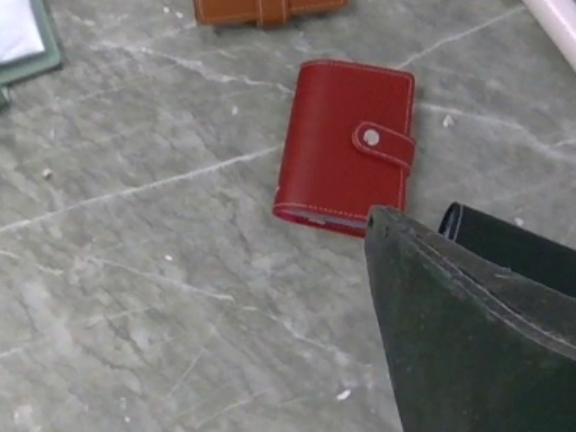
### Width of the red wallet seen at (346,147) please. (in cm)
7.7 cm

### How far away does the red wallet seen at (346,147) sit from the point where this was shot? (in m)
0.421 m

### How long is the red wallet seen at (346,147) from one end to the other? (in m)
0.110 m

